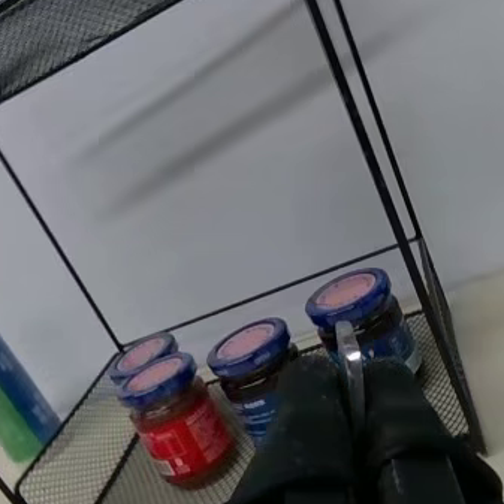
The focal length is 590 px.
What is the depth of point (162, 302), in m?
0.56
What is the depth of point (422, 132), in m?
0.45
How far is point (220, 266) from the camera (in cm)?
53.6
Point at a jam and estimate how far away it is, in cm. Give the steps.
Pixel: (181, 429)
Edge pixels: (149, 365), (206, 479)
Span in the image = √((206 - 149)² + (479 - 365)²) = 127 px
Real span ≈ 8.7 cm
Depth = focal length · real span / span in the image = 590 · 8.7 / 127 = 40.4 cm
